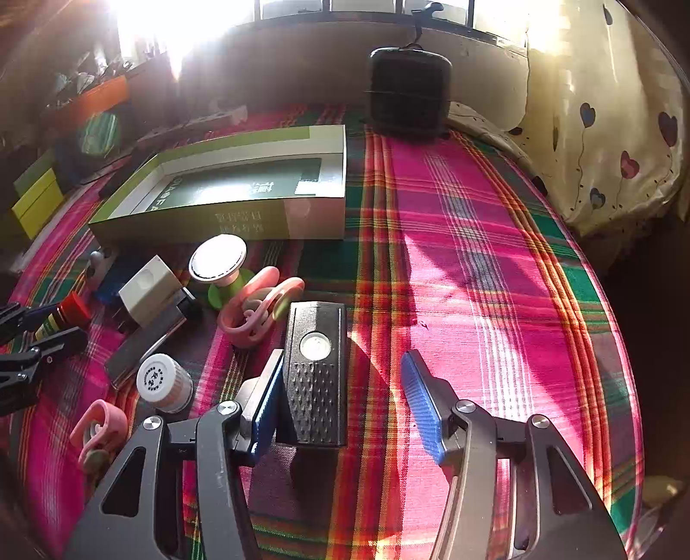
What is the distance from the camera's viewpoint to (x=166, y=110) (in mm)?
351

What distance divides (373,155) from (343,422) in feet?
0.884

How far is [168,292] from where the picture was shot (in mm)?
137

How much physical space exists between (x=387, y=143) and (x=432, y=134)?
7.2 centimetres

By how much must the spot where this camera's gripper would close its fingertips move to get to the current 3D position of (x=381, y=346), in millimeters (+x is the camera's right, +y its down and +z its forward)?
(18, -8, 1)

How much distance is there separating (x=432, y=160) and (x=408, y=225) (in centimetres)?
14.1

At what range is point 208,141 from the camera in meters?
0.241

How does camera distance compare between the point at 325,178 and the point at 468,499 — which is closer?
the point at 468,499

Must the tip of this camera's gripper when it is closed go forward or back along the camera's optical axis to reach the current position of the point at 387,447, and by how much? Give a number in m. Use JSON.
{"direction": "back", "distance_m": 0.030}

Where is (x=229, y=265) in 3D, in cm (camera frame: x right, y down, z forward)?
(-5.7, -1.2, 12.3)

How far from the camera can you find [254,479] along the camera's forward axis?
0.089 m

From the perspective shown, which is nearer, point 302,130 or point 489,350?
point 489,350

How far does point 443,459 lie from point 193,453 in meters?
0.076

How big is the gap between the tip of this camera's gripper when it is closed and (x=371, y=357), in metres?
0.013

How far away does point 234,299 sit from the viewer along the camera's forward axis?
12.9 centimetres

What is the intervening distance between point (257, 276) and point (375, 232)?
8.9 centimetres

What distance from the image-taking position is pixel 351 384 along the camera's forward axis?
118 mm

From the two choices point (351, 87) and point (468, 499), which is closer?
point (468, 499)

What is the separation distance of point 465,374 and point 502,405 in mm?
27

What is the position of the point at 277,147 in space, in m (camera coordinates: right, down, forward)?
(-0.071, -0.155, 0.255)

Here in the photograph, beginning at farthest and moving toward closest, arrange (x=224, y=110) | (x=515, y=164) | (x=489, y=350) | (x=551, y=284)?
(x=224, y=110), (x=515, y=164), (x=551, y=284), (x=489, y=350)

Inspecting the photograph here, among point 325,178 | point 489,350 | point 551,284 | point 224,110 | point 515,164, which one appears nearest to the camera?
point 489,350

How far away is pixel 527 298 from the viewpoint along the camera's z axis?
146 millimetres

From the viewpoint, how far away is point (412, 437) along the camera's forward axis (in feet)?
0.332

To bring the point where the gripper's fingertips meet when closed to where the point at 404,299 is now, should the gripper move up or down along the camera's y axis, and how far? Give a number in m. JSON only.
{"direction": "up", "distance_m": 0.031}

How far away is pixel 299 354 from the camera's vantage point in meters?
0.103

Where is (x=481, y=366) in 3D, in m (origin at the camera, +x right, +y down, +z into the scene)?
(0.072, 0.040, 0.121)
